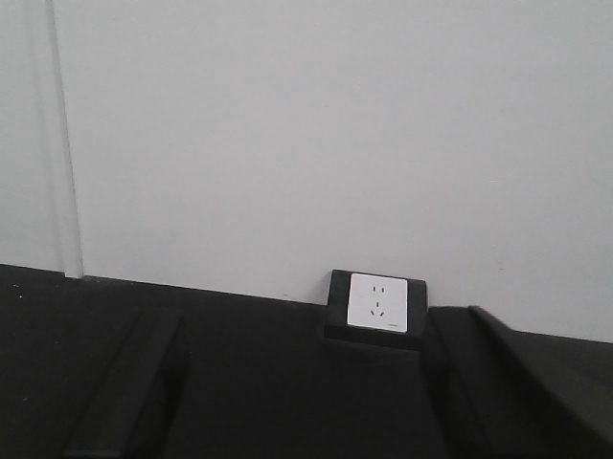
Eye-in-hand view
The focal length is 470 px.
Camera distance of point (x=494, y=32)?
The camera is 59.7 cm from point (x=494, y=32).
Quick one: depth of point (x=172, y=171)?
The depth is 71.9 cm.
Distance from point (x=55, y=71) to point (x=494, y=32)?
Around 60.5 cm.
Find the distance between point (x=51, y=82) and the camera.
It's roughly 69.3 cm from the lens.
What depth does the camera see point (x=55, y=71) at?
Point (x=55, y=71) sits about 68.7 cm away.
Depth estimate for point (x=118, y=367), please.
Around 8.9 cm.
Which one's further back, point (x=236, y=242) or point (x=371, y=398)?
Point (x=236, y=242) is deeper.
